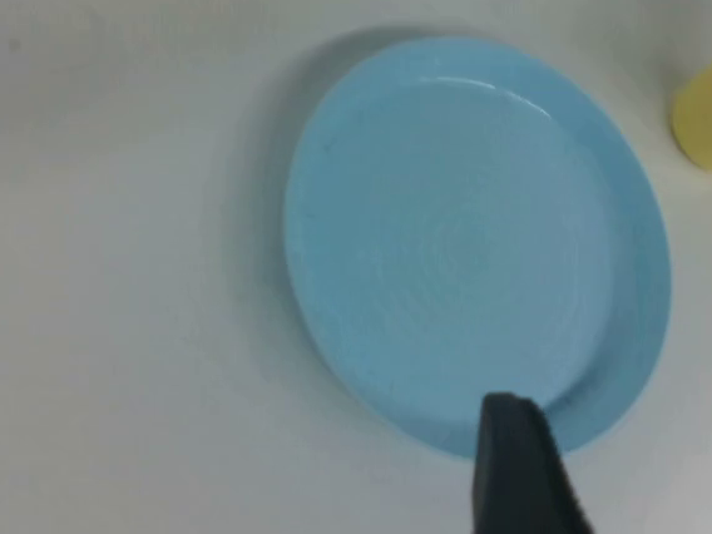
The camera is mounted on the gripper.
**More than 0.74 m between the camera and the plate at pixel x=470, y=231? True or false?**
False

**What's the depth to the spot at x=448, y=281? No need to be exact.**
Approximately 0.32 m.

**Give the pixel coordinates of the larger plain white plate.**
I don't see a larger plain white plate.

